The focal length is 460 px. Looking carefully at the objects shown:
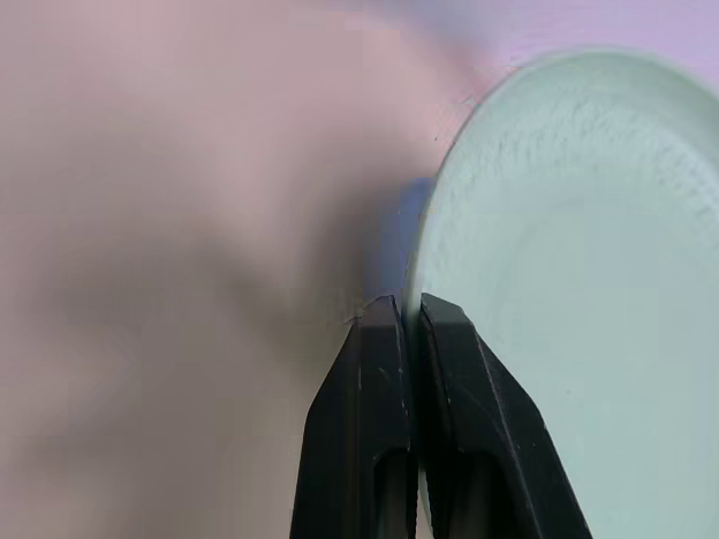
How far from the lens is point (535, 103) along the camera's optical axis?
0.133 meters

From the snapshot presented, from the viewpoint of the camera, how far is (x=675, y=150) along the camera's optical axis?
0.162 metres

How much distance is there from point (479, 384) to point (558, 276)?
8.1cm

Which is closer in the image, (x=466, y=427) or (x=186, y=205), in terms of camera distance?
(x=466, y=427)

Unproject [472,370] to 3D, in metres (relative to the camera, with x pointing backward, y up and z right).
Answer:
(-0.070, -0.016, 0.018)

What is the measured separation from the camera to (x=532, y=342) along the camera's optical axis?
0.419ft

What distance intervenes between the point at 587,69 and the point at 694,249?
0.275ft

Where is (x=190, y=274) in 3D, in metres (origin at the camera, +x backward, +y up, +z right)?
(-0.162, -0.002, -0.060)

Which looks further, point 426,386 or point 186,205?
point 186,205

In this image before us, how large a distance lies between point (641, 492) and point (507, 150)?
0.108 meters

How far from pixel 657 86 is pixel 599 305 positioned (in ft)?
0.253

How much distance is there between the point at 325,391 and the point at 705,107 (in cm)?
17.3

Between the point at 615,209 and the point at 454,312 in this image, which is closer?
the point at 454,312

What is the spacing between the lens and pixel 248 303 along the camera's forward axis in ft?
0.558

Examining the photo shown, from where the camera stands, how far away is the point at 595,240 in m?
0.146

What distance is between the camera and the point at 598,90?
0.142 meters

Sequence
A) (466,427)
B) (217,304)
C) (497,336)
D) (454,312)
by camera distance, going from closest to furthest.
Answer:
(466,427) → (454,312) → (497,336) → (217,304)

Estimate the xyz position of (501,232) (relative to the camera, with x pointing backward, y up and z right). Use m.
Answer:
(-0.130, 0.011, 0.041)

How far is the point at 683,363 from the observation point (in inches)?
5.99

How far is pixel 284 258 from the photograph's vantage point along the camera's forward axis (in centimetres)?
18.4

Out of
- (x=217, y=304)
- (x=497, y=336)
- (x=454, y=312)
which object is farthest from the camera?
(x=217, y=304)

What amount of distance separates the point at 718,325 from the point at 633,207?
59 millimetres

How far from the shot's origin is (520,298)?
0.129 m
